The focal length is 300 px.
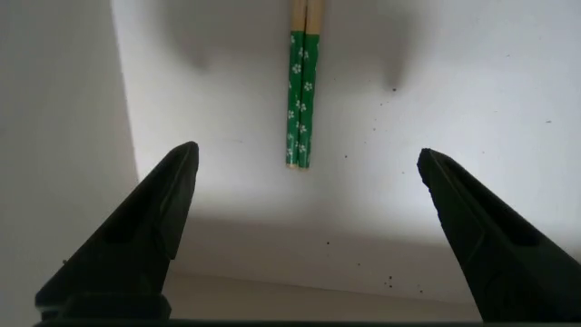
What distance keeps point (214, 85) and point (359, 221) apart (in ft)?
0.42

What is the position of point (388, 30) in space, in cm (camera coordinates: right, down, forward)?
(5.0, -6.7, 15.0)

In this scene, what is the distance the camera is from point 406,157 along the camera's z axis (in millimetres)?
181

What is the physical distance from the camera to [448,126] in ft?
0.56

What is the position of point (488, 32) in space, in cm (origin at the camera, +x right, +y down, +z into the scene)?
(10.0, -6.5, 14.8)

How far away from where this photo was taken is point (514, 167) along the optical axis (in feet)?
0.59

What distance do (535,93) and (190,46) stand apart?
0.19 meters

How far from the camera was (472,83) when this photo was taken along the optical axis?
0.16 metres

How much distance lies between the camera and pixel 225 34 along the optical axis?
0.15m

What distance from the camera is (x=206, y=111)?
174mm

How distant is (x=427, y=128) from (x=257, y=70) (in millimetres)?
102

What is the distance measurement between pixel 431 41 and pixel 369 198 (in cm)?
9.9

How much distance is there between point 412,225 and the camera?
20.4cm

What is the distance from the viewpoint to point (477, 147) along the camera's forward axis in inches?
6.88

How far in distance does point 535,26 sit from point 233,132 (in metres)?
0.17

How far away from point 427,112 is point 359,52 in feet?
0.17

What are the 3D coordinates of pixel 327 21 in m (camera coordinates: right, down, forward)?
(0.019, -0.071, 0.148)

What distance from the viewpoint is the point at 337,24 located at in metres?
0.15
